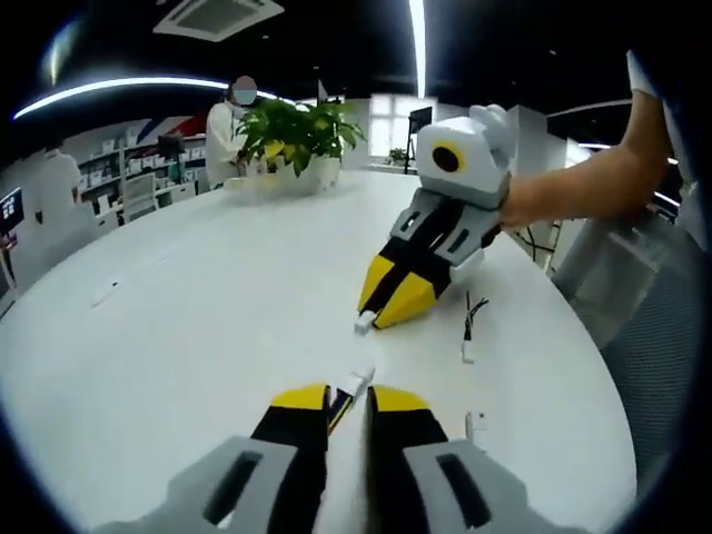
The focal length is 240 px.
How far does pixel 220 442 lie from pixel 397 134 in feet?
19.994

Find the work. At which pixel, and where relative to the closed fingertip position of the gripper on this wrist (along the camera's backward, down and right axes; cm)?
(468, 328), offset (-4.8, -0.8, 9.8)

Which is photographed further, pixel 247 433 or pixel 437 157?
pixel 437 157

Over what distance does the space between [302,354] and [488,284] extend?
0.214 m

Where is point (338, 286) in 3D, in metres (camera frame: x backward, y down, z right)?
(-0.228, 0.009, -0.013)

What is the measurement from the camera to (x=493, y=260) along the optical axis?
0.296 m

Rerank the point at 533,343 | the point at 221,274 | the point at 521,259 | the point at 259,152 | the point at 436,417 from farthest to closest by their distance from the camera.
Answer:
the point at 259,152
the point at 521,259
the point at 221,274
the point at 533,343
the point at 436,417

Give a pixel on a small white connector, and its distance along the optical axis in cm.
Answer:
(356, 382), 12.4 cm

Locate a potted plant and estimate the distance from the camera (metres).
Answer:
(295, 139), 0.535 metres

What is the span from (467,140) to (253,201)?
0.626m

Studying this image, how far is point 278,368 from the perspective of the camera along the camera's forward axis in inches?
5.43

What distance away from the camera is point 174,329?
6.16 inches

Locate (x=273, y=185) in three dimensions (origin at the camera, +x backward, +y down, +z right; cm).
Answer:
(-61.0, -26.2, -22.8)

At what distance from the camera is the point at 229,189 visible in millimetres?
594

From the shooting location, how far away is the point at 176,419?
0.294 ft

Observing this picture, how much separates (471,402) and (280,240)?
0.311m

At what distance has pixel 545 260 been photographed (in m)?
2.322

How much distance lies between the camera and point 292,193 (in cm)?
64.8

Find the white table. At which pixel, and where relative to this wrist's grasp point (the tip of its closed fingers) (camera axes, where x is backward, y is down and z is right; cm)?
(167, 334), offset (-2.6, -0.1, -15.6)

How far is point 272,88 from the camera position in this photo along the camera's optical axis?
3830mm

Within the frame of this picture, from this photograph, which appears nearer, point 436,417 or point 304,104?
point 436,417
